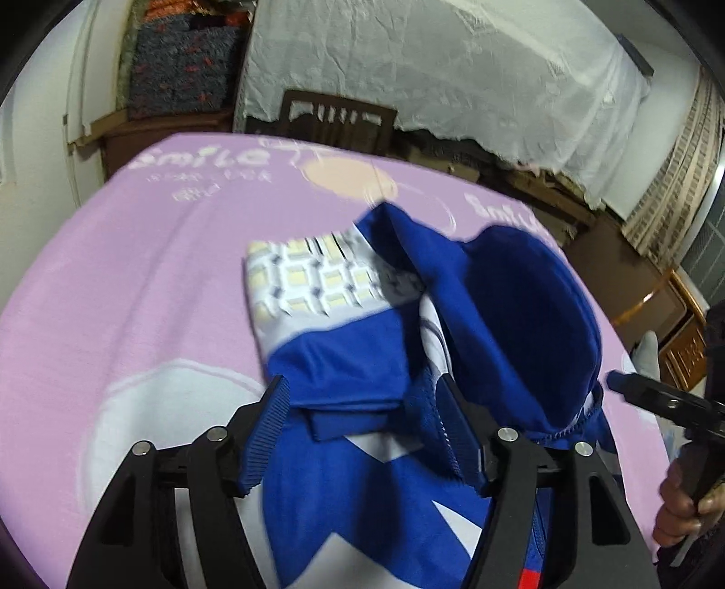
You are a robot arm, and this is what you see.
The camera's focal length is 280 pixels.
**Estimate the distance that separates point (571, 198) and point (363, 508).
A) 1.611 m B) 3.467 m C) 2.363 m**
A) 1.611 m

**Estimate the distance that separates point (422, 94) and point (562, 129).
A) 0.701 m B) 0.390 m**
A) 0.701 m

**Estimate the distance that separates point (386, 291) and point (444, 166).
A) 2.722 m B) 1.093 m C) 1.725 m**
B) 1.093 m

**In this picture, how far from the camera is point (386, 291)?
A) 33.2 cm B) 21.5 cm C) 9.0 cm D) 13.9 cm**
B) 21.5 cm

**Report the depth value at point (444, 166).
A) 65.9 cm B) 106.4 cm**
B) 106.4 cm

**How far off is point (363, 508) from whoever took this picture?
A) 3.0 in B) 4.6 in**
B) 4.6 in

